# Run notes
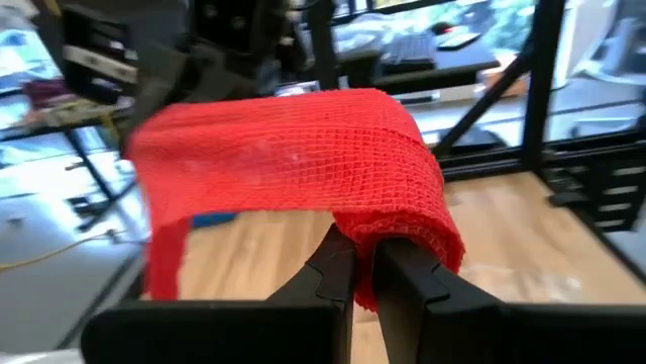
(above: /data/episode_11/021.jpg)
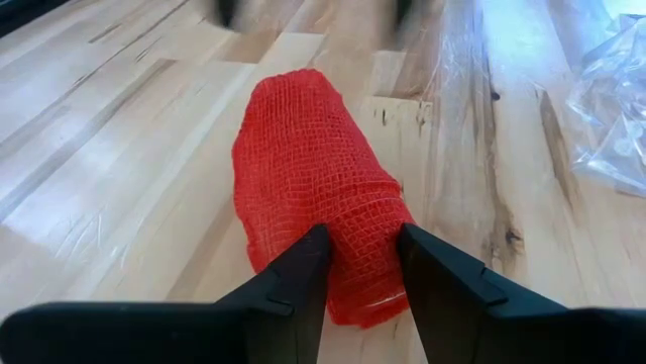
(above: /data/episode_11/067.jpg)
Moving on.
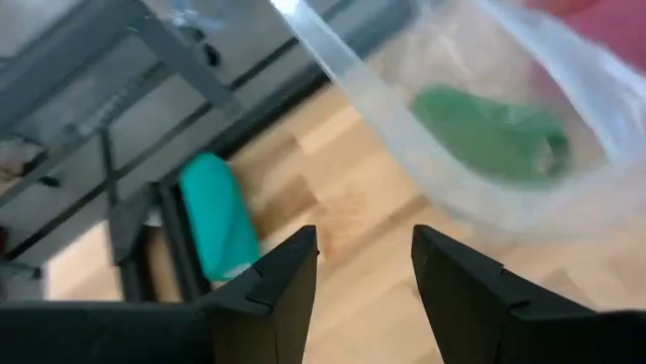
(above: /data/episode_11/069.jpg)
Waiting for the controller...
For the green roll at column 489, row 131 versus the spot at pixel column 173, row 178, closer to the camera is the green roll at column 489, row 131.
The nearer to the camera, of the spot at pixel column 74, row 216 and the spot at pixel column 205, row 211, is the spot at pixel column 205, row 211.
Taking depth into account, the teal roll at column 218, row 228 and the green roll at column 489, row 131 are 0.23 m apart.
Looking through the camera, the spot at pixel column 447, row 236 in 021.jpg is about 0.09 m away.
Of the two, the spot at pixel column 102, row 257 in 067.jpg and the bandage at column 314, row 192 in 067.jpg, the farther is the spot at pixel column 102, row 257 in 067.jpg.
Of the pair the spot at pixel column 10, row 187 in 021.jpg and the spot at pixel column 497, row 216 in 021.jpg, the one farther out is the spot at pixel column 10, row 187 in 021.jpg.
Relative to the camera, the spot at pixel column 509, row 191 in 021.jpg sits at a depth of 0.60 m.
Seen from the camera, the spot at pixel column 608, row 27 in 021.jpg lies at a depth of 1.59 m.
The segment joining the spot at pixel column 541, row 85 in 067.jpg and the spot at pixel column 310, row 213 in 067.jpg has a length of 0.21 m.
